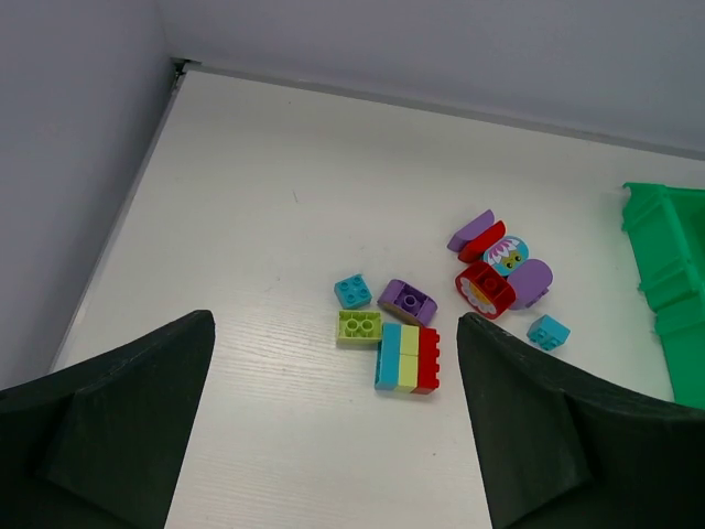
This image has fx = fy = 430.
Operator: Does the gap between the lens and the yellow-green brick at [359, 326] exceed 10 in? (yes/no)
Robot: yes
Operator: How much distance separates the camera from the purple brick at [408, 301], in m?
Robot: roughly 0.485 m
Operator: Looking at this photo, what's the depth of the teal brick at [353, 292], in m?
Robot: roughly 0.475 m
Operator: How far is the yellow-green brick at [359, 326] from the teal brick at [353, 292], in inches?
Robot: roughly 1.6 in
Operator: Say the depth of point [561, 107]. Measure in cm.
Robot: roughly 63.9 cm
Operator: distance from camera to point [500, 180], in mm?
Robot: roughly 590 mm
